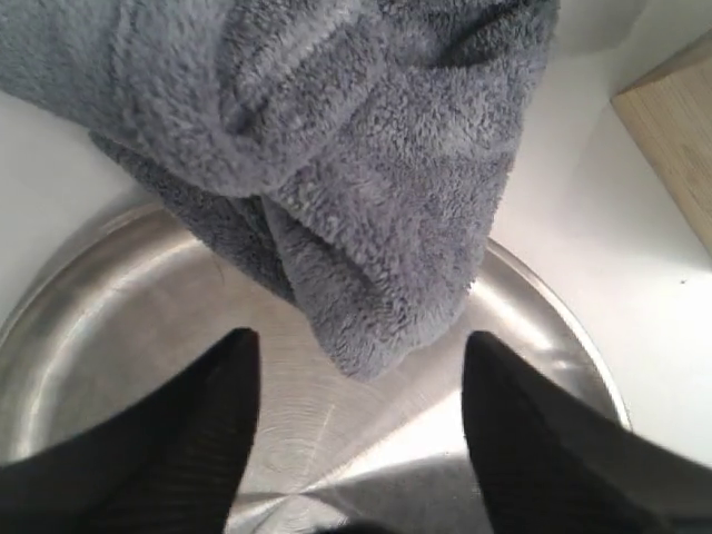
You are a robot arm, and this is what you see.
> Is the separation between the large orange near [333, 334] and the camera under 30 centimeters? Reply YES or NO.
I'd need a view that shows the large orange, and this one doesn't.
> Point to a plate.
[100, 322]
